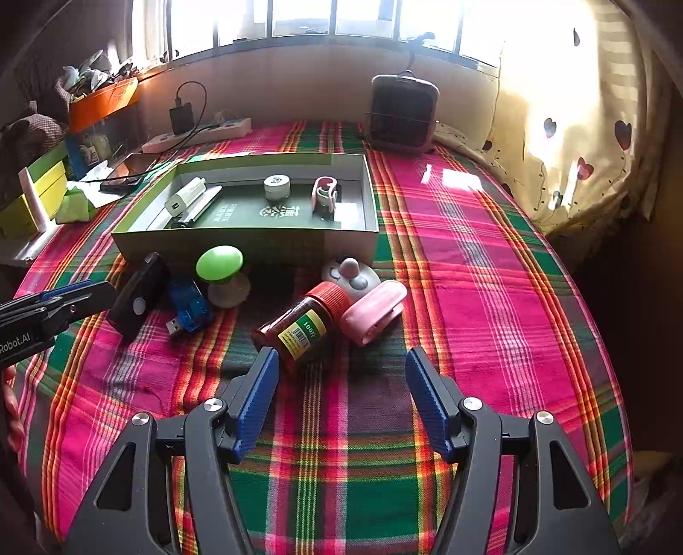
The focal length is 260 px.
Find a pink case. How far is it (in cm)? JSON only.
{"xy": [368, 315], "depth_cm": 15.1}
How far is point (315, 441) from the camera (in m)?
0.121
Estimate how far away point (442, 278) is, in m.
0.201
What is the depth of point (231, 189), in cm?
27.9
